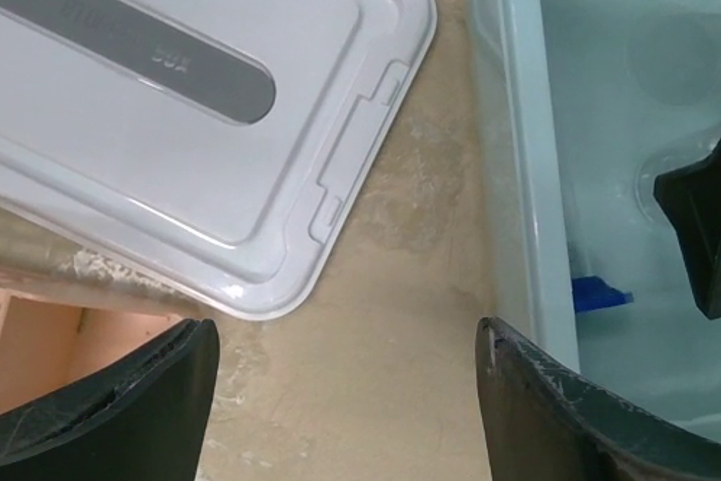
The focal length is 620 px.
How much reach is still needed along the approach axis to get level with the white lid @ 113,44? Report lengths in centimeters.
21.0

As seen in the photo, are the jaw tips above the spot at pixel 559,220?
no

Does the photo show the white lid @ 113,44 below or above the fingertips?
above

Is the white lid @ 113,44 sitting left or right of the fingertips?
left

